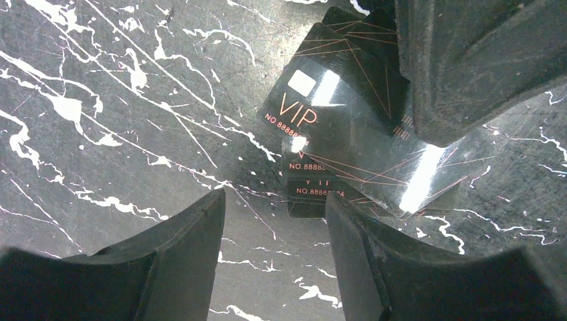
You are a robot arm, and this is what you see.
depth from camera for the point at (314, 298)
Use a full sentence.
The distance between the lens and the point at (314, 298) is 17.2 centimetres.
I need to know which is nearer the camera, the point at (57, 130) or the point at (216, 56). Use a full sentence.
Measured from the camera, the closer of the point at (57, 130) and the point at (216, 56) is the point at (216, 56).
Give me the depth of the point at (327, 115). Use a full sentence.
In camera coordinates, the point at (327, 115) has a depth of 14.5 centimetres.
Estimate the true distance between the point at (57, 130) and the point at (379, 86). Use a full sentence.
The point at (57, 130) and the point at (379, 86) are 18.2 centimetres apart.
Depth to the point at (222, 142), please. Use a full sentence.
Looking through the camera, the point at (222, 142) is about 15.6 centimetres away.
